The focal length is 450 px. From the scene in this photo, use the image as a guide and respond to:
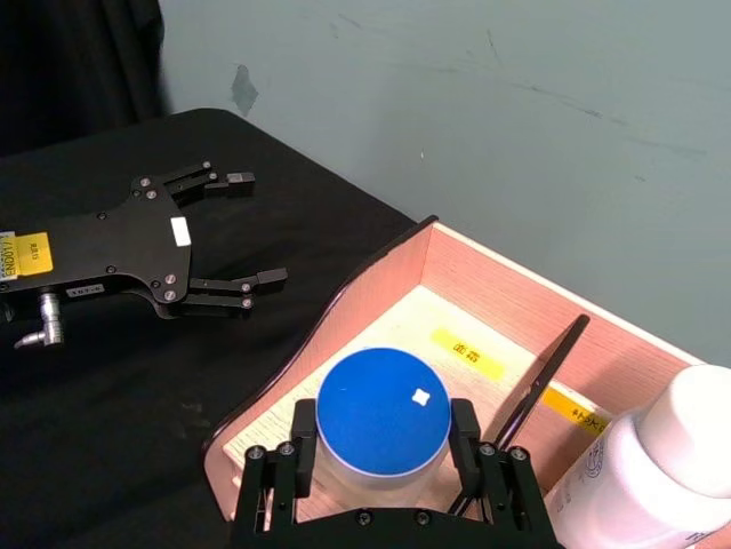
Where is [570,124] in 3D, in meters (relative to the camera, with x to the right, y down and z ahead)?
(0.170, -0.123, 0.365)

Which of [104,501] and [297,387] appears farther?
[104,501]

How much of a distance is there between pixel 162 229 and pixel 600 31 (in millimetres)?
331

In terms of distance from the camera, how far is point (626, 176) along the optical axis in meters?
0.35

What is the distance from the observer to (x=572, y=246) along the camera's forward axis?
1.358 ft

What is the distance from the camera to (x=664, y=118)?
1.042ft

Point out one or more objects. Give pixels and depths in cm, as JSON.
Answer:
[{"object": "jar", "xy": [382, 424], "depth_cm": 15.6}, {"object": "dark divider", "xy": [537, 382], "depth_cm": 21.2}]

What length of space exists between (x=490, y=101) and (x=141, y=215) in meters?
0.31

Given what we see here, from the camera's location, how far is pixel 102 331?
1.245ft

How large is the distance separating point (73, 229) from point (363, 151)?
369mm

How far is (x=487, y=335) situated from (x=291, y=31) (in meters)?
0.46

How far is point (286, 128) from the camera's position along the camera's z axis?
648 millimetres

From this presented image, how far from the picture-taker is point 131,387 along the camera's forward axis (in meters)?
0.34

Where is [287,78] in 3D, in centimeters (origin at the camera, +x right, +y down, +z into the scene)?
(-10.0, -26.1, 59.5)

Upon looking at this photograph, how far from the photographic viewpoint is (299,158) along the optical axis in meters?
0.63

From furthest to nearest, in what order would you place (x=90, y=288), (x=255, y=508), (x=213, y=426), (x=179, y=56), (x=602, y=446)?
(x=179, y=56), (x=213, y=426), (x=90, y=288), (x=602, y=446), (x=255, y=508)

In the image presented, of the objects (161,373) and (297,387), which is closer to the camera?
(297,387)

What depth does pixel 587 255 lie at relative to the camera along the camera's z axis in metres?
0.41
